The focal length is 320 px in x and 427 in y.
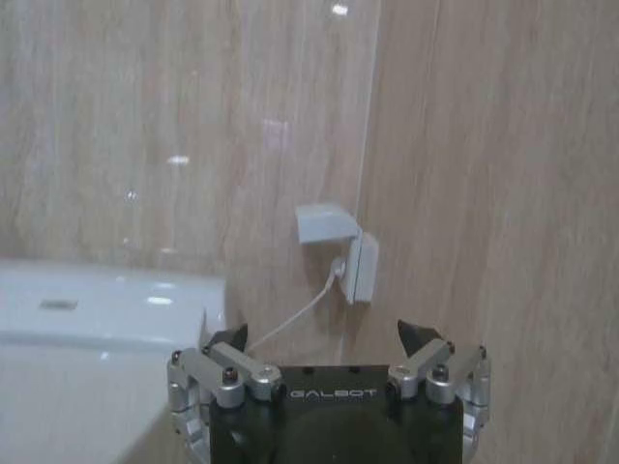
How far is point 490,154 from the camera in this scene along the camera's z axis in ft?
0.99

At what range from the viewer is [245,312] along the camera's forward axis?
0.57 m

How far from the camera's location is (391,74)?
578mm

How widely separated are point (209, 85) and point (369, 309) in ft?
1.38

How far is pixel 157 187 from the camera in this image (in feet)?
1.77

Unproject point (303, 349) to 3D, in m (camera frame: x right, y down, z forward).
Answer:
(-0.015, 0.159, 0.582)

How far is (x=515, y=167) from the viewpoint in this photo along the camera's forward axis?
269 mm

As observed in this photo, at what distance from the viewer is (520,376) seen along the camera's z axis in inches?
9.65

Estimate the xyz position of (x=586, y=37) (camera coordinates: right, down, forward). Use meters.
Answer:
(0.194, -0.105, 0.215)

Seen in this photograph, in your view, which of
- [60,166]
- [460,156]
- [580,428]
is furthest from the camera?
[60,166]

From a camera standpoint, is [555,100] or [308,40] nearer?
[555,100]

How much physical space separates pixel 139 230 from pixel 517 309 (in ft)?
1.82

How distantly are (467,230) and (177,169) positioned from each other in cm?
46.4

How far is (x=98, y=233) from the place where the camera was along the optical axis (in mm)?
530

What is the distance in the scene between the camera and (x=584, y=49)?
0.708 ft

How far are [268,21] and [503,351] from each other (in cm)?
52.4

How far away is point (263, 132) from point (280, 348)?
300mm

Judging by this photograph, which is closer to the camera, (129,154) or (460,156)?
(460,156)

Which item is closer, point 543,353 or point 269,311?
point 543,353

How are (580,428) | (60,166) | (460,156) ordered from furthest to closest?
(60,166)
(460,156)
(580,428)

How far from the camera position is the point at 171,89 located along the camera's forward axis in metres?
0.54

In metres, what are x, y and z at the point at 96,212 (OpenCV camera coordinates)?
(-0.371, -0.032, 0.529)

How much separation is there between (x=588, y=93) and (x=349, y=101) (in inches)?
15.84
